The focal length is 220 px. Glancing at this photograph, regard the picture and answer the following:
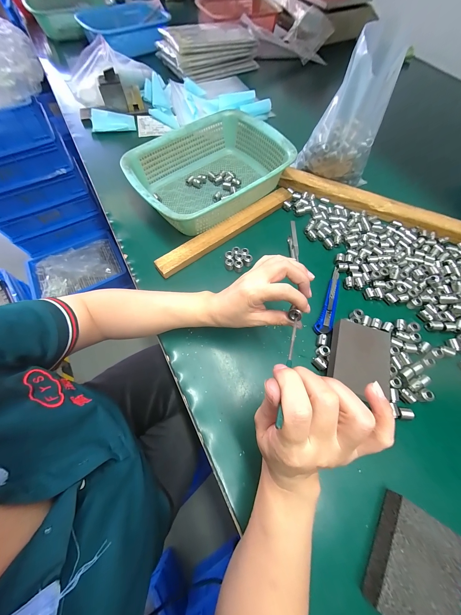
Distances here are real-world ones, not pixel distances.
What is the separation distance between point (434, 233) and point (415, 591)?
521 millimetres

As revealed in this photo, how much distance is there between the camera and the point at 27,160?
0.77 m

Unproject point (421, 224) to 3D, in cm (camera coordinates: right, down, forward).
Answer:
(37.7, -16.4, 43.0)

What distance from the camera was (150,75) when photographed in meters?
0.64

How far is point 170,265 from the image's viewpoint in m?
0.38

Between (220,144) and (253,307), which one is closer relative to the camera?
(253,307)

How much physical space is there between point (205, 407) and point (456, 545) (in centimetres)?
29.8

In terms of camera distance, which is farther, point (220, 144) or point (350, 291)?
point (220, 144)

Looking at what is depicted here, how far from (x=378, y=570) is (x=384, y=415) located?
210 mm

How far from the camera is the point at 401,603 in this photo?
20.6cm

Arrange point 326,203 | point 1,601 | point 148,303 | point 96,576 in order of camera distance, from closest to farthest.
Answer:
point 1,601, point 96,576, point 148,303, point 326,203

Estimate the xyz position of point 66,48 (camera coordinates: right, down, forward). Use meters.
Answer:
(-0.589, -0.929, 0.780)

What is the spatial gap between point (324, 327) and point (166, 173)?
0.46 m

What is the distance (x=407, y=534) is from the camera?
228mm

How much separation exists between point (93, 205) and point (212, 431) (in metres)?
1.13

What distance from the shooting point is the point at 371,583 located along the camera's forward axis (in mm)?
219

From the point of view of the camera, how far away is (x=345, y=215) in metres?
0.45

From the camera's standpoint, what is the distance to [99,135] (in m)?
0.57

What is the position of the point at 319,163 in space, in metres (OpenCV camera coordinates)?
(0.187, -0.300, 0.455)

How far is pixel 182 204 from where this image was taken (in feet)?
1.49

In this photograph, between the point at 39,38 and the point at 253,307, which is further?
the point at 39,38

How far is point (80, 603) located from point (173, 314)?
9.24 inches

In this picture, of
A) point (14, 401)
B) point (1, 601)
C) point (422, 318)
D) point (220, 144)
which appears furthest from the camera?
point (220, 144)
